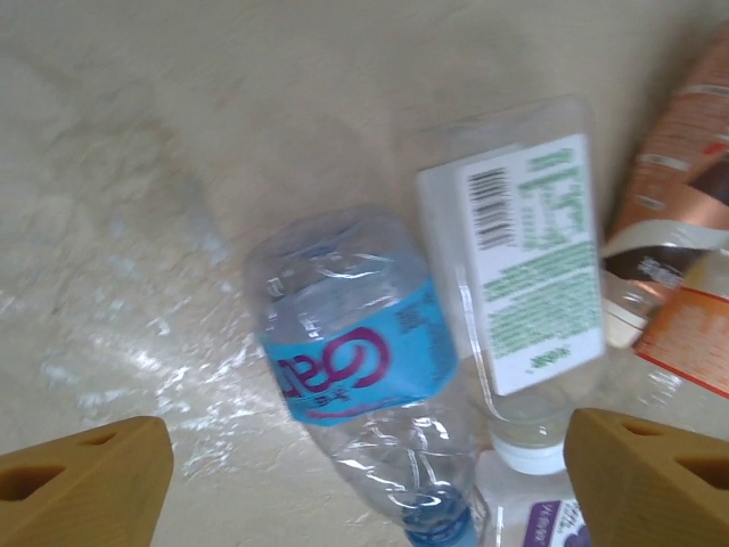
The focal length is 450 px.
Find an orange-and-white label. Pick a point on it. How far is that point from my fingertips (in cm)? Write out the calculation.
Where the fingertips would meet: at (363, 432), depth ≈ 9.4 cm
Orange-and-white label: at (687, 339), depth ≈ 20.9 cm
Ahead = object depth − fingertip depth = 20.9 − 9.4 = 11.5 cm
Right of the fingertips ≈ 15.5 cm
Down from the fingertips ≈ -0.2 cm
Total distance = √(ahead² + right² + down²) = √(11.5² + 15.5² + (-0.2)²) = 19.3 cm
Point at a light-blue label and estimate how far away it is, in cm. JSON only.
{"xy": [395, 358], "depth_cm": 14.7}
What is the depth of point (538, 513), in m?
0.201
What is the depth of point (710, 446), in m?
0.070
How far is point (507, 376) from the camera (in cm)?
17.5
